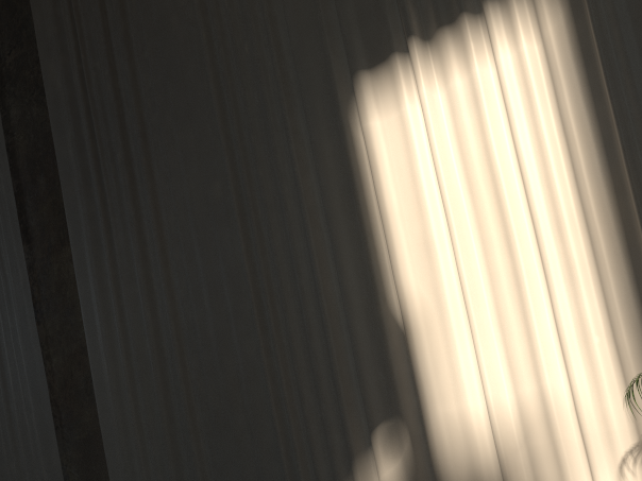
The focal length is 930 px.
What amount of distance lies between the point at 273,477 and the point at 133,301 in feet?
8.57

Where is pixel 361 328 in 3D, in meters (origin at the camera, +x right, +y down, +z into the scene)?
(0.35, 0.74, 7.93)

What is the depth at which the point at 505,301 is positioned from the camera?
7.16 meters

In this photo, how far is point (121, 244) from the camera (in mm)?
10010

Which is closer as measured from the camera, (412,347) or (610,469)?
(610,469)

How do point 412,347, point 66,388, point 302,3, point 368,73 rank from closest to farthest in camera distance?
point 412,347 → point 368,73 → point 302,3 → point 66,388

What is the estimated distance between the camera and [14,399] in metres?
11.1

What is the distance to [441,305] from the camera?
7.48 m

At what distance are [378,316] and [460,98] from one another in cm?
179

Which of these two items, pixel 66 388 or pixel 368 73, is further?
pixel 66 388

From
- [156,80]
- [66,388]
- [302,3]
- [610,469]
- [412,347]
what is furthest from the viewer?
[66,388]

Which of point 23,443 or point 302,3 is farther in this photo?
point 23,443

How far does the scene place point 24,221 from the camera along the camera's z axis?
11487 mm

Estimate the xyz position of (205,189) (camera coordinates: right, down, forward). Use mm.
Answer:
(-1125, -491, 9271)

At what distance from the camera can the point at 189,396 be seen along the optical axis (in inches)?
361

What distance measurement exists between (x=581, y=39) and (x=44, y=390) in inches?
278

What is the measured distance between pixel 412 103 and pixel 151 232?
327cm

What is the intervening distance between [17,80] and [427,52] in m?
6.02

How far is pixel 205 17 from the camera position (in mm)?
9422

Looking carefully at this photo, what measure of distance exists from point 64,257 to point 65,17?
265cm

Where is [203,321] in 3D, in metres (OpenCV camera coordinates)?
(-1.15, 0.78, 9.16)

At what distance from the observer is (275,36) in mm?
8826

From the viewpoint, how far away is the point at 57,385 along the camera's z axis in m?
10.9
